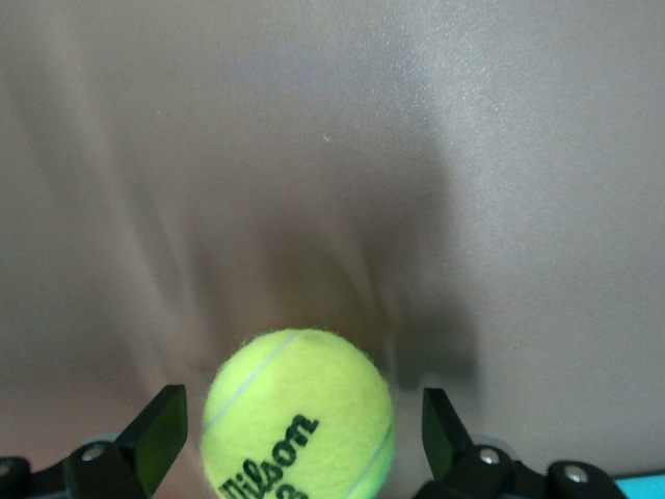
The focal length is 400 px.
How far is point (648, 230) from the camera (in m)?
0.145
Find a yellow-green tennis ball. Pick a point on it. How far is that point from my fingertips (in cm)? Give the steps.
Where the fingertips would meet: at (308, 397), depth ≈ 16.4 cm
Yellow-green tennis ball: at (298, 426), depth ≈ 12.3 cm
Forward = object depth − fingertip depth = 12.3 − 16.4 = -4.1 cm
Right of the fingertips ≈ 0.0 cm
Down from the fingertips ≈ -0.6 cm
Distance = √(forward² + right² + down²) = √((-4.1)² + 0.0² + (-0.6)²) = 4.1 cm
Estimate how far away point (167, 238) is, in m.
0.165
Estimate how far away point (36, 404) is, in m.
0.193
